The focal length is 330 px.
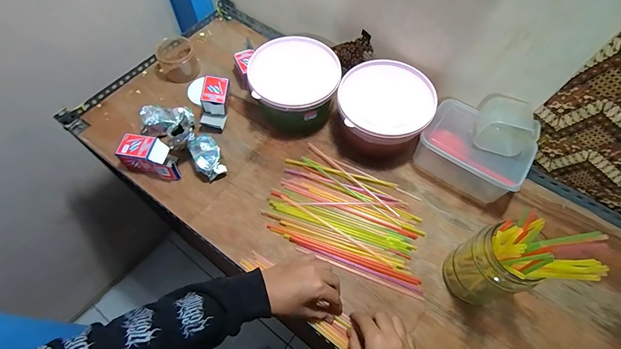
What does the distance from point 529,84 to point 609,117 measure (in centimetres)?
12.7

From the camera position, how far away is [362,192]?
0.650 metres

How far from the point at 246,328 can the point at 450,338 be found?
103.6 cm

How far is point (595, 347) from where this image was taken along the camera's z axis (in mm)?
532

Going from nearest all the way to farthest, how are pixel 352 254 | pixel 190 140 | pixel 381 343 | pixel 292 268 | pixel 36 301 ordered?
pixel 381 343, pixel 292 268, pixel 352 254, pixel 190 140, pixel 36 301

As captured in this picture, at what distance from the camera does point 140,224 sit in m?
1.452

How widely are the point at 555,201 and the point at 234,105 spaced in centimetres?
71.2

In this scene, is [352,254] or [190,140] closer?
[352,254]

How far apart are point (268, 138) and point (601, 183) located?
657mm

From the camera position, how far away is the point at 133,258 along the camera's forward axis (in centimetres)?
151.6

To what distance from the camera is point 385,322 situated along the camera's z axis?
19.19 inches

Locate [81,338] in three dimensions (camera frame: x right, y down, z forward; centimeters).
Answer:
(-26.4, 18.9, 37.5)

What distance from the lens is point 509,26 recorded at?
0.518 m

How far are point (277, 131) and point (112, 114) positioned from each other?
0.377m

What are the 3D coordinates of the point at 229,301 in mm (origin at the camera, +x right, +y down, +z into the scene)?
(-111, 173, 445)

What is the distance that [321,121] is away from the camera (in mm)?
747

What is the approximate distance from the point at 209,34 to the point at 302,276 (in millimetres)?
702

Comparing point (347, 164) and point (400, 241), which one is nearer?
point (400, 241)

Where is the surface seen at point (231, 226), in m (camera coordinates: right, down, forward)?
(-0.152, 0.101, 0.627)

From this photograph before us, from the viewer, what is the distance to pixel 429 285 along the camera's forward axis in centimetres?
57.6

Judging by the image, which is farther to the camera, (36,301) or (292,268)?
(36,301)

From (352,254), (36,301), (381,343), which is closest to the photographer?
(381,343)

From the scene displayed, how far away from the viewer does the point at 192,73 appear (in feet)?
2.618
